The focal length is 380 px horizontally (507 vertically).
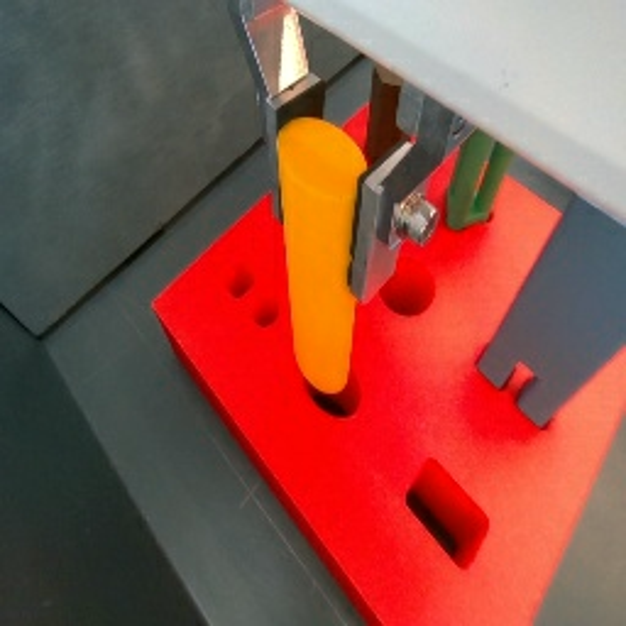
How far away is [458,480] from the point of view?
189 mm

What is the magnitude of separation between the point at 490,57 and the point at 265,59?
8.2 centimetres

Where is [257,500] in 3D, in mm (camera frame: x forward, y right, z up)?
(236, -29, -85)

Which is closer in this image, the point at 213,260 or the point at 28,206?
the point at 213,260

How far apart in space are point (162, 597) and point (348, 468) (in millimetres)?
110

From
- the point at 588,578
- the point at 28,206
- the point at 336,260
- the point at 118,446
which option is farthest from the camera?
the point at 28,206

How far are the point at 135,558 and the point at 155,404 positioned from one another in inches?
3.19

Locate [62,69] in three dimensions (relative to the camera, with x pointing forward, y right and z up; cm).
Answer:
(28.1, -18.0, 13.7)

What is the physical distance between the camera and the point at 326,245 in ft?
0.425

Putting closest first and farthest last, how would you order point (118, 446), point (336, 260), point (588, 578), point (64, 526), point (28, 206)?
point (336, 260), point (64, 526), point (588, 578), point (118, 446), point (28, 206)

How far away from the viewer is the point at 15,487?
0.169 meters

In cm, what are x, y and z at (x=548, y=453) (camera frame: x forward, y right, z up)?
(19.3, 12.4, -5.3)

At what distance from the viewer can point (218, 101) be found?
0.343 meters

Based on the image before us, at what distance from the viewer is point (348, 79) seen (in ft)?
1.362

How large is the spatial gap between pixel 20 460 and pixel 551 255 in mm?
246

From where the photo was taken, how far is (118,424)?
10.19 inches

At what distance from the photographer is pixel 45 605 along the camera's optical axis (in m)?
0.142

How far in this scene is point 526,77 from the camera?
0.197 feet

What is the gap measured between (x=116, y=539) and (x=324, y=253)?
16.4 centimetres

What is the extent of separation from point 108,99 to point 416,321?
0.266 meters

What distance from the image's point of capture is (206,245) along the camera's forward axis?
0.321m

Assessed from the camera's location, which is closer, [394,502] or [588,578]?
[394,502]

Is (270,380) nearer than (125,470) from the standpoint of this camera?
Yes
